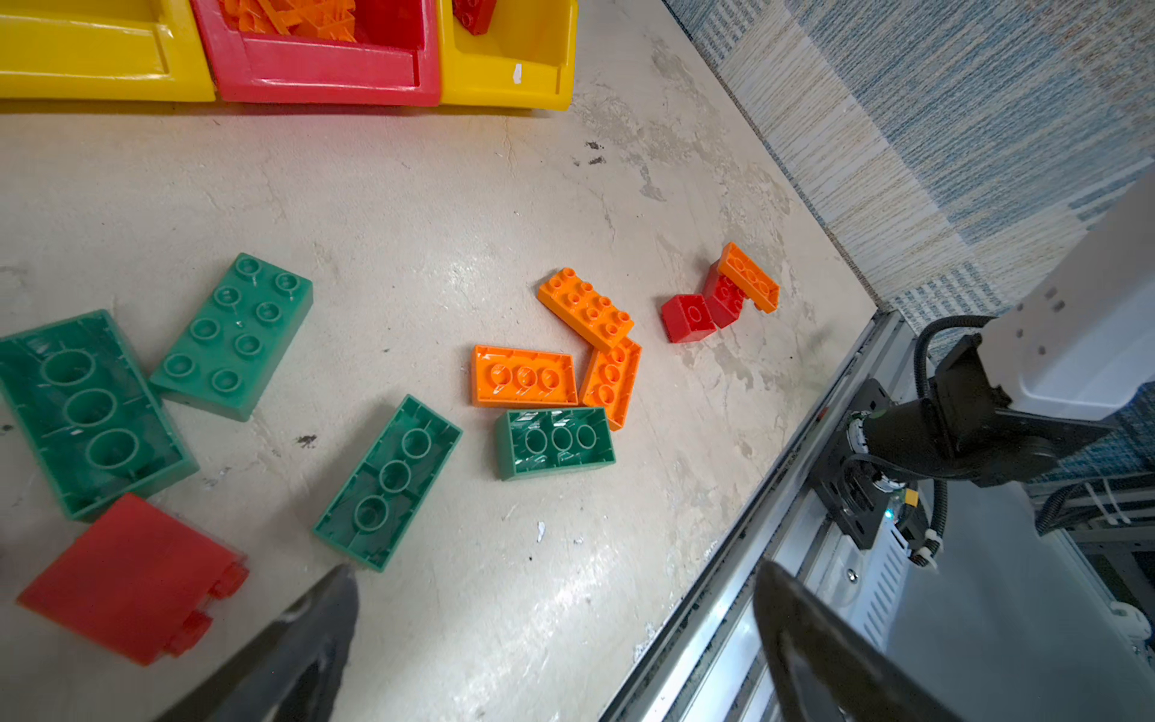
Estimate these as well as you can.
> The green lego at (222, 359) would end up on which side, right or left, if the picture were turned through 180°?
right
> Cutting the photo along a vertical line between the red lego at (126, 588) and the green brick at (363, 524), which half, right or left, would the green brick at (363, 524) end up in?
right
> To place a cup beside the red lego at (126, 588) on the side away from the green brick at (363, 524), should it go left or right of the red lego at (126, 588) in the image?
left
